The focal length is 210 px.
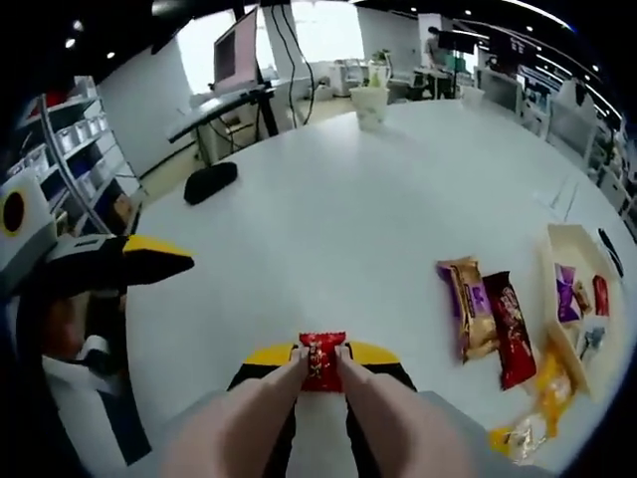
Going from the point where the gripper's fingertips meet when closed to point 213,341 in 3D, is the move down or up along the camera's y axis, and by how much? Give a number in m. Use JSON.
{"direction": "down", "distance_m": 0.024}

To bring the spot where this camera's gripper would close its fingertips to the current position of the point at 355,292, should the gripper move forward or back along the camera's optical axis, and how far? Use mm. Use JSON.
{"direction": "forward", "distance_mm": 32}

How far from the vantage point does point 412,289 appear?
0.503 ft

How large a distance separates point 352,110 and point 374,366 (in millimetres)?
3555

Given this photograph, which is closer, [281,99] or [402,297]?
[402,297]

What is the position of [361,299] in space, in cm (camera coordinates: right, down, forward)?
(3.0, 4.0, 15.6)

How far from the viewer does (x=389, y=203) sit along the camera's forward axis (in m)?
0.218

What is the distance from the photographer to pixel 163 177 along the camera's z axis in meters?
2.546

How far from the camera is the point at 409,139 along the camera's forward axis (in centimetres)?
31.7

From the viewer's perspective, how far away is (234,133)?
2861mm

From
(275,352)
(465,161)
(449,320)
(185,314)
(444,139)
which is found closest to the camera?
(275,352)

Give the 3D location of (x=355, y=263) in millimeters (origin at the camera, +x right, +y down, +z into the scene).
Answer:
(28, 14, 177)

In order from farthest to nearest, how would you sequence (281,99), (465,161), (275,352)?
1. (281,99)
2. (465,161)
3. (275,352)

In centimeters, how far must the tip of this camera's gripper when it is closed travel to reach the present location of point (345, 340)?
1.5

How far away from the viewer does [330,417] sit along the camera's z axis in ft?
0.340

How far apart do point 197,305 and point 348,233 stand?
0.162m

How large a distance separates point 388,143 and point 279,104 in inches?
72.41

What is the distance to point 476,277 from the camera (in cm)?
13.2

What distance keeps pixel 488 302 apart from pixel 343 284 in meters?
0.117

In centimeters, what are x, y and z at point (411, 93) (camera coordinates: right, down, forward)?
(145.2, -250.5, 253.5)

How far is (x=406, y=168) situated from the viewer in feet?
0.844

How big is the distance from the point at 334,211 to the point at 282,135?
0.283 m

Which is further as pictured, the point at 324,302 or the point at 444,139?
the point at 444,139

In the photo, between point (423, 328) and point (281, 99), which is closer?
point (423, 328)

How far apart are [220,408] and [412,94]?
12.702 ft

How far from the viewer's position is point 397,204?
215 mm

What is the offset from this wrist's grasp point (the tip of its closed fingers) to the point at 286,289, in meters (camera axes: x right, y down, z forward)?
(-0.041, -0.020, 0.043)
